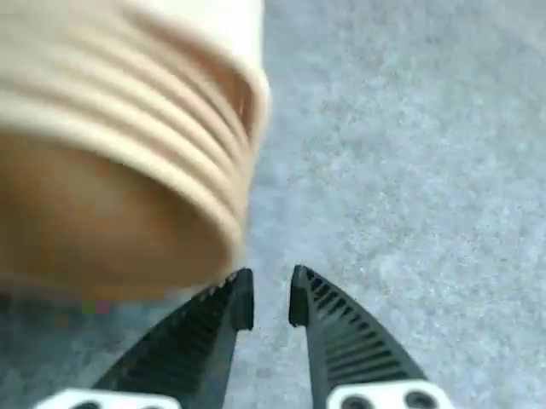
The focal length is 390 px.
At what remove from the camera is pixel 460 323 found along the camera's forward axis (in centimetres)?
20.4

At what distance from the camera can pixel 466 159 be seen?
24.7 centimetres

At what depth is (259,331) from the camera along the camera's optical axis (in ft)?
0.561

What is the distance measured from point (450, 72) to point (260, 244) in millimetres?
193

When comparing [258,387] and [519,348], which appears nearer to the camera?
[258,387]

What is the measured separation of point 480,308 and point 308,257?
0.103 metres

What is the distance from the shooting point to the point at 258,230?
18.5 centimetres

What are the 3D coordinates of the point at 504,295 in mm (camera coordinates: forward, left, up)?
(219, -131, -55)

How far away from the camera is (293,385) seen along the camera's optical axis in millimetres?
168

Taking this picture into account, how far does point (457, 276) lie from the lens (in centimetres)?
21.3

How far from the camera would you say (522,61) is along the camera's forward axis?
308 millimetres

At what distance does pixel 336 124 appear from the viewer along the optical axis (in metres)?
0.223

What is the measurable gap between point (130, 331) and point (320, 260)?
0.296 feet

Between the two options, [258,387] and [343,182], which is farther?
[343,182]

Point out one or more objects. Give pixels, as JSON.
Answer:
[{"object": "paper cups", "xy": [119, 170]}]

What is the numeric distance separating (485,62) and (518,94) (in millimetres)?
34

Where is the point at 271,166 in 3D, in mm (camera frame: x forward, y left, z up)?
(198, 0, 16)

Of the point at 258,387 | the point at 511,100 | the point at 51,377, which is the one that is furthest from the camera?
the point at 511,100
